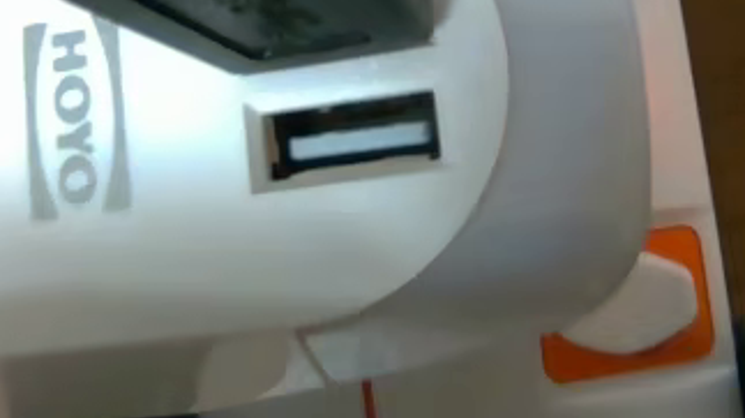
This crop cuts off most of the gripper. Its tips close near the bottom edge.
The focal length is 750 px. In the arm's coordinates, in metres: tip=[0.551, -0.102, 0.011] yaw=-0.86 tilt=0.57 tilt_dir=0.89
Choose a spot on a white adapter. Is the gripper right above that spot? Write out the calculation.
White adapter: at (194, 239)
Spot straight below the gripper: (424, 409)
Offset right in the picture ~ -0.014 m
Offset up in the picture ~ 0.022 m
Picture right, in the arm's axes = (cos(yaw), sin(yaw)) = (cos(-0.86), sin(-0.86)) = (0.652, -0.758)
Picture up, in the arm's axes = (-sin(yaw), cos(yaw)) = (0.758, 0.652)
Move = offset right * picture right + offset up * picture up = -0.014 * (0.652, -0.758) + 0.022 * (0.758, 0.652) = (0.008, 0.025) m
Target = tip + move = (0.551, -0.102) + (0.008, 0.025) = (0.559, -0.077) m
Distance to move = sqrt(0.008**2 + 0.025**2) = 0.026 m
Lined up (within 0.02 m)? 0.026 >= 0.02, so no
